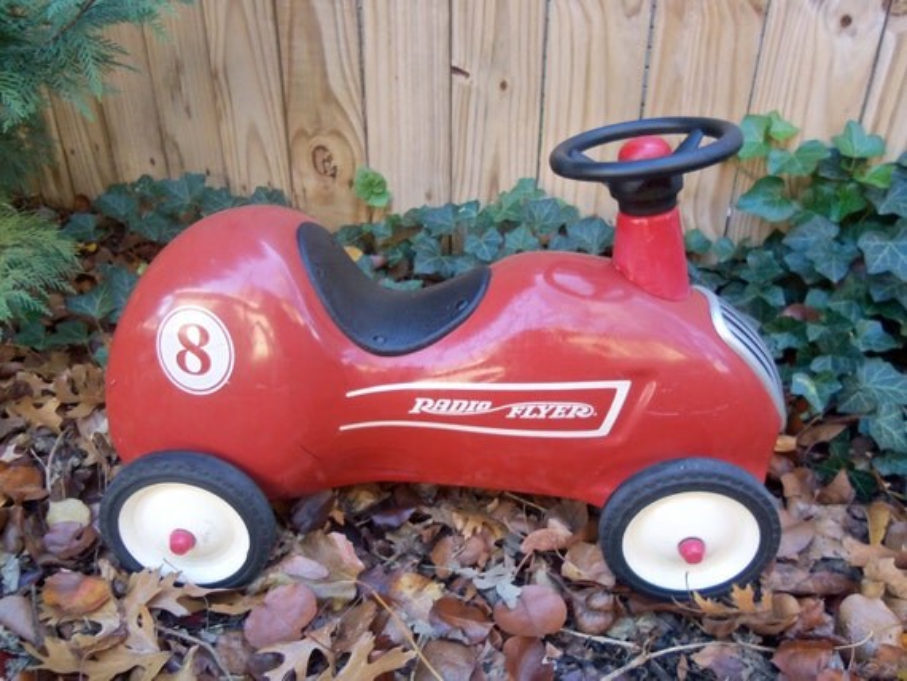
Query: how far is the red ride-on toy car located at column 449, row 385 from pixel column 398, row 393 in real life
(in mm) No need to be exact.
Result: 47 mm
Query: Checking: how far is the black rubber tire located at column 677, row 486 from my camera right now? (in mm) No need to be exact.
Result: 1091 mm
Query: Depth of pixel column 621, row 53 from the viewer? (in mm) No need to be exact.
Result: 1380 mm
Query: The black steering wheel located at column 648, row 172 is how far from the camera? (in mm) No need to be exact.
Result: 1013 mm
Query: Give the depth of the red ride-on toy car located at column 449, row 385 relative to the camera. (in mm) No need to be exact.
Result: 1091 mm
